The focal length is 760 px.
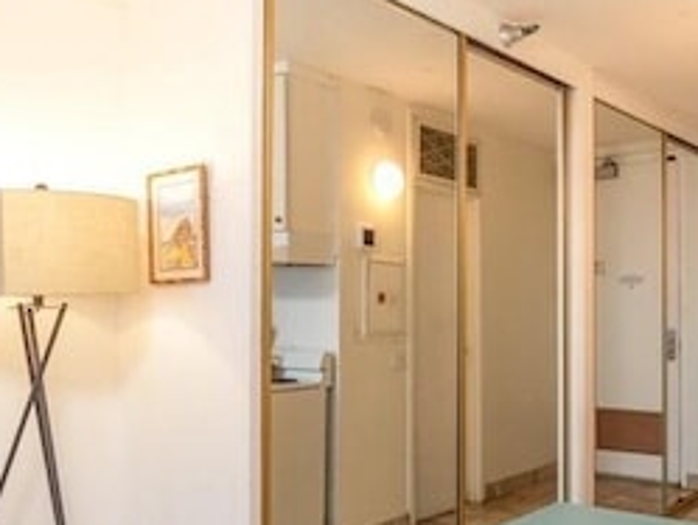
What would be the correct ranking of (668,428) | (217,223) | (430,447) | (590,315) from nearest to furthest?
(217,223) < (430,447) < (590,315) < (668,428)

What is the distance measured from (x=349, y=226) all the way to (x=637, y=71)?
6.37ft

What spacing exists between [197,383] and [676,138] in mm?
3323

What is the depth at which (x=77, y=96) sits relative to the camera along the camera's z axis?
2.77m

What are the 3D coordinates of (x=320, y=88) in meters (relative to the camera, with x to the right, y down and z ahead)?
(-0.06, -0.57, 2.67)

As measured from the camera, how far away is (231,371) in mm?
2369

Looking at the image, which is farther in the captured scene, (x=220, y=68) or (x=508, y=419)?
(x=508, y=419)

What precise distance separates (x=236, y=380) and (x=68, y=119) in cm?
104

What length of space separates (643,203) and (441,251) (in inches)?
80.9

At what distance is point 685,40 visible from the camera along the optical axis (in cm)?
327

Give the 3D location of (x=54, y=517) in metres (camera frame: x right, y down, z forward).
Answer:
(-0.84, 0.77, 2.56)

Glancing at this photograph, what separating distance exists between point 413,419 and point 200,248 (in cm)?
105

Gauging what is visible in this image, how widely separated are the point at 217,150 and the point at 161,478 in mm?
1042

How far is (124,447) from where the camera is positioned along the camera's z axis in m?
2.78

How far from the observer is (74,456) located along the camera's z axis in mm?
2698

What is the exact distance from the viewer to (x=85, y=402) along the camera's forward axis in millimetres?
2733

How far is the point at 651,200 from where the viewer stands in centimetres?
446

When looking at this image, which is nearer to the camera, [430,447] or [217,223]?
[217,223]

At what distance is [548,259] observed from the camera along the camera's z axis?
363 centimetres

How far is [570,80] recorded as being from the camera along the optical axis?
142 inches

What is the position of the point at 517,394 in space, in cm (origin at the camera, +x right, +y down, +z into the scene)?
(79, 62, 346)

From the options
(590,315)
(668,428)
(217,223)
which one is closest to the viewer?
(217,223)

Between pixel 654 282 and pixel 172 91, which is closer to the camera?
pixel 172 91
